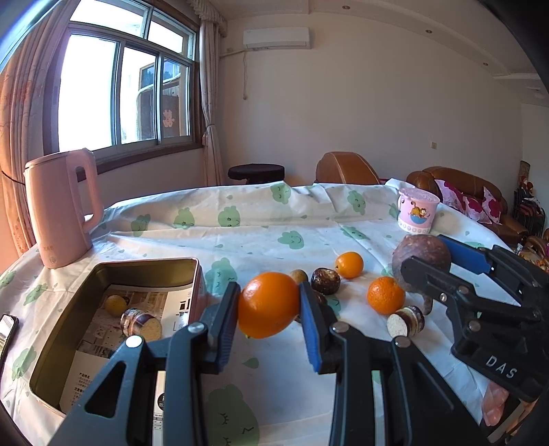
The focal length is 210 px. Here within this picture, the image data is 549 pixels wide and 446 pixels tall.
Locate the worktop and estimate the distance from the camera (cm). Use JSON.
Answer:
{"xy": [261, 237], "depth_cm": 37.0}

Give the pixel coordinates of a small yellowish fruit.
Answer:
(297, 275)

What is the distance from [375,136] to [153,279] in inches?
105.11

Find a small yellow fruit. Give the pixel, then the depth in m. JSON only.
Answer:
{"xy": [116, 304], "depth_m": 0.181}

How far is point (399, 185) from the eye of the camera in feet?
1.667

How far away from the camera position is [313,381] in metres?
0.139

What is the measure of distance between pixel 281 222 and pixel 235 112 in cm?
238.0

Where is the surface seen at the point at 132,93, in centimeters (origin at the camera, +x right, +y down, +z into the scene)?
(-107.0, -111.3, 111.3)

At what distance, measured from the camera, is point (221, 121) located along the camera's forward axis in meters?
2.248

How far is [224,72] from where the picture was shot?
200.3cm

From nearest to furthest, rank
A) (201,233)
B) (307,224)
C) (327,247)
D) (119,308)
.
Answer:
(119,308), (327,247), (201,233), (307,224)

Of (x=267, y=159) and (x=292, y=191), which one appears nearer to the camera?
(x=292, y=191)

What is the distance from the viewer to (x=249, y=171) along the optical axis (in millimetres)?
2020

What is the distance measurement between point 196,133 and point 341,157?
1587 millimetres

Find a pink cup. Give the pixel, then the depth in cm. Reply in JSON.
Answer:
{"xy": [417, 213], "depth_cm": 36.0}

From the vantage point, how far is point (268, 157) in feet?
7.986

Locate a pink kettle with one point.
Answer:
(61, 209)

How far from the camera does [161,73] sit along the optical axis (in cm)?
125.6

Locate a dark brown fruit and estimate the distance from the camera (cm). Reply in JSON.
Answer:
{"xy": [325, 280], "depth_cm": 23.4}

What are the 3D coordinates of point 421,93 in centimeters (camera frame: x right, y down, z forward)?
(197.3, -181.9, 167.8)

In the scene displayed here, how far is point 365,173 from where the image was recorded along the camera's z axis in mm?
1266

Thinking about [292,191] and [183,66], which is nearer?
[292,191]

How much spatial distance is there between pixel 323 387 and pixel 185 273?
0.190 m
